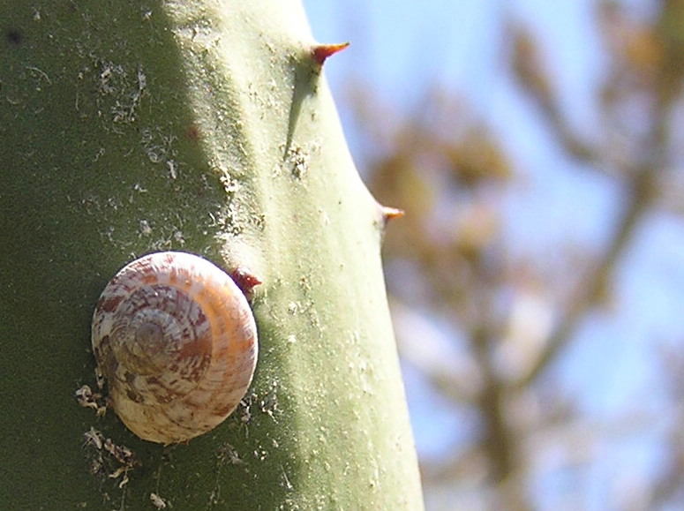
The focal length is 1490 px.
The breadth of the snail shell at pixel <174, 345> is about 1.4 centimetres.
